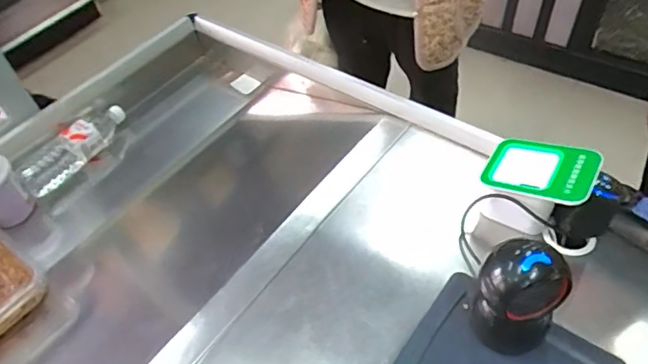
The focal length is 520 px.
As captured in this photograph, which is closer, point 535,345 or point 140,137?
point 535,345

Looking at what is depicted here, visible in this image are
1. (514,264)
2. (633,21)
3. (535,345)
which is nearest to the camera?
(514,264)

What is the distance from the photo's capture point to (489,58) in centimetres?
237.4

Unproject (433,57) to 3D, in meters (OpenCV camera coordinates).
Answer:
(0.264, -0.299, 1.243)

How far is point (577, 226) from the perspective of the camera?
722mm

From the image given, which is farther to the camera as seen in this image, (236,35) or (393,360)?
(236,35)

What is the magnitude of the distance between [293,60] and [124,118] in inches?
14.09

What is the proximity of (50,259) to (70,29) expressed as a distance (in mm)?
2014

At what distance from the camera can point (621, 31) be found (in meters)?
2.029

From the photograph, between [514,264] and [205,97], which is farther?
[205,97]

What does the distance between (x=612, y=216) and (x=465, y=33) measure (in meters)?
0.668

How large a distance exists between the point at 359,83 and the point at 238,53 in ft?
1.101

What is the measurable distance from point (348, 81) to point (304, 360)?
1.691ft

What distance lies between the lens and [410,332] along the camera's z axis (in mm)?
664

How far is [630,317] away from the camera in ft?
2.190

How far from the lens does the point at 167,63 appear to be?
3.888ft

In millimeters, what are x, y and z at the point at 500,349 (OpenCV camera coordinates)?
(213, 202, 625)

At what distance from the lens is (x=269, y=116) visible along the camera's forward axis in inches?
46.19

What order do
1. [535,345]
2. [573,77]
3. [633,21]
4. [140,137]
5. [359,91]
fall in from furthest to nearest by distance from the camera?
1. [573,77]
2. [633,21]
3. [140,137]
4. [359,91]
5. [535,345]

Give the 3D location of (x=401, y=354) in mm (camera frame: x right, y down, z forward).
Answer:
(97, 215, 644)

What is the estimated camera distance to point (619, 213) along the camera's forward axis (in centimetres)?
71.3

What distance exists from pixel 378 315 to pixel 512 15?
6.186 feet

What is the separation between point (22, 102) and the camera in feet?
3.098
